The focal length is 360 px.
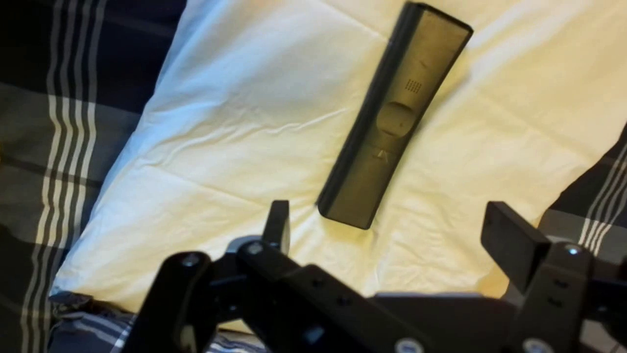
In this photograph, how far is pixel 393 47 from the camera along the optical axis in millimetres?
283

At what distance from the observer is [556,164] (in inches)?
14.38

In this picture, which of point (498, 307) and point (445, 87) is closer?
point (498, 307)

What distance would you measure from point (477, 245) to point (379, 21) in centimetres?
25.8

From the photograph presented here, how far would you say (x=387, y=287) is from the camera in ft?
1.27

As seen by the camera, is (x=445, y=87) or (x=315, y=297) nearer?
(x=315, y=297)

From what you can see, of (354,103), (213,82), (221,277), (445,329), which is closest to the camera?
(445,329)

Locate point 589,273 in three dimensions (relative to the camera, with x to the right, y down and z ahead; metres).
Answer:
(0.078, 0.027, 0.103)

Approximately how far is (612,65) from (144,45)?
0.42 m

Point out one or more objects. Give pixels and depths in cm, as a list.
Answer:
- remote (387, 132): 30.4 cm

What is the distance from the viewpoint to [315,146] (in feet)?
1.02

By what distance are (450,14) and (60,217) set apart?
0.41m

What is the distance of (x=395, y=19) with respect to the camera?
281mm

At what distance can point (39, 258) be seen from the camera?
0.37 metres

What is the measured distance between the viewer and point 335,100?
29.8 cm

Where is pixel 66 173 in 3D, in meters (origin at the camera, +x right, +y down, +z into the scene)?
(-0.243, -0.004, 0.350)

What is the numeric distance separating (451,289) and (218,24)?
1.201 feet

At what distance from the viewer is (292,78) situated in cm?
28.5
